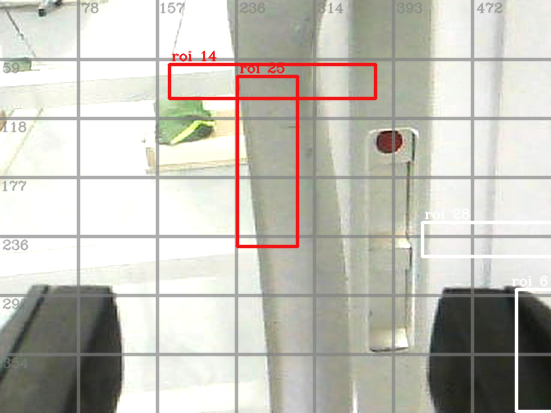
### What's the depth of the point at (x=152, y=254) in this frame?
0.396m

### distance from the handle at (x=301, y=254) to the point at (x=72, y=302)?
0.106m

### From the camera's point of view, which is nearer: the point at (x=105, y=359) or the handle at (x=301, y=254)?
the point at (x=105, y=359)

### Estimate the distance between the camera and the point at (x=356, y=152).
0.246m

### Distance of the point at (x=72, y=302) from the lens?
0.105m

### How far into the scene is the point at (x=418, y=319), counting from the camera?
0.271m

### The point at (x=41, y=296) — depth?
0.106m

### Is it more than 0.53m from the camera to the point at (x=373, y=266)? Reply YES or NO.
NO

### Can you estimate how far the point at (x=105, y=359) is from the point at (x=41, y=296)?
0.013m

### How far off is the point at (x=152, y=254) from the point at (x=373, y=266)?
0.167m

